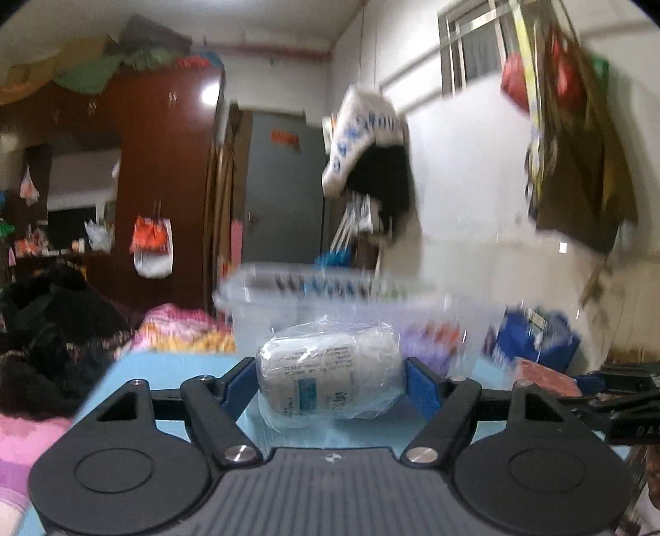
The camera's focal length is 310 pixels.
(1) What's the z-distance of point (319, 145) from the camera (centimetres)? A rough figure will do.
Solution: 268 centimetres
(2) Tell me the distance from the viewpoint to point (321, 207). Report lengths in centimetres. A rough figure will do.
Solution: 283 centimetres
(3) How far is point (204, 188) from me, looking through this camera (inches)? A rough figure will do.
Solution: 85 inches
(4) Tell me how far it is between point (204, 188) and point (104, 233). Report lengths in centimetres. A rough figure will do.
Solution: 97 centimetres
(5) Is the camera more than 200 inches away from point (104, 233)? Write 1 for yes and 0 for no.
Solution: 0
